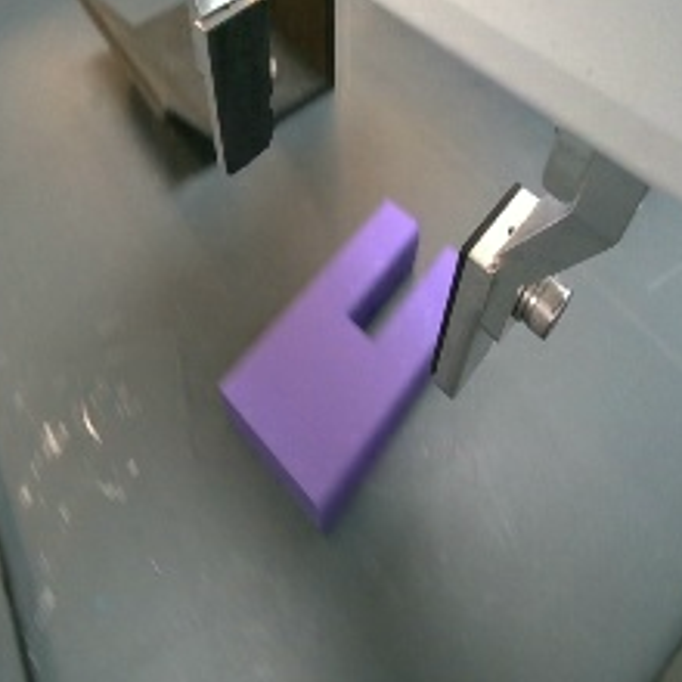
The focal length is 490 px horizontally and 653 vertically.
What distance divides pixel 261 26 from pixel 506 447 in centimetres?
14.3

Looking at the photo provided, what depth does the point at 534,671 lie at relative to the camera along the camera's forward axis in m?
0.16

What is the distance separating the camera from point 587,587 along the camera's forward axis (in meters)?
0.17

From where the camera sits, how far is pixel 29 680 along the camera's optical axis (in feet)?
0.50

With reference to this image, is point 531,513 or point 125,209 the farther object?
point 125,209

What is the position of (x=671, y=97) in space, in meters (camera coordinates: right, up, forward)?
(0.038, 0.021, 0.056)

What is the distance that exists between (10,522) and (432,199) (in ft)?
0.70

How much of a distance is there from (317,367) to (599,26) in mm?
133

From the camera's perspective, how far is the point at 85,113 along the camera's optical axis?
281mm

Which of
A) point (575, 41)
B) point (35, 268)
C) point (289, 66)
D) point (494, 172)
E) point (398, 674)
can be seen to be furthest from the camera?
point (289, 66)

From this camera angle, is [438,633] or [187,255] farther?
[187,255]

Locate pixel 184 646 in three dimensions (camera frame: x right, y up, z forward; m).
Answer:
(-0.052, -0.076, 0.158)

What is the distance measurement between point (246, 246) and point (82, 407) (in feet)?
0.30

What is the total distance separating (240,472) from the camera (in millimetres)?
184

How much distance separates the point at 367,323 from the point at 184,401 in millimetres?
81

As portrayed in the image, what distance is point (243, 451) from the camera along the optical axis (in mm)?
188

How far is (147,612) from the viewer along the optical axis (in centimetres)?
16.2

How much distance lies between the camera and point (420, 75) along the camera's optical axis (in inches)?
11.63

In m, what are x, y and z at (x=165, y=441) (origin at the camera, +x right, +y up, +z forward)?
(-0.070, -0.030, 0.189)

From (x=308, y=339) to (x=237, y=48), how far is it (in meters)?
0.08

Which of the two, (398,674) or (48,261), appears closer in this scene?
(398,674)

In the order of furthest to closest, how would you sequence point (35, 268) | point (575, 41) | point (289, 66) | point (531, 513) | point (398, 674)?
point (289, 66), point (35, 268), point (531, 513), point (398, 674), point (575, 41)

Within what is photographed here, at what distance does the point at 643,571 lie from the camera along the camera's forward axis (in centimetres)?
17.1
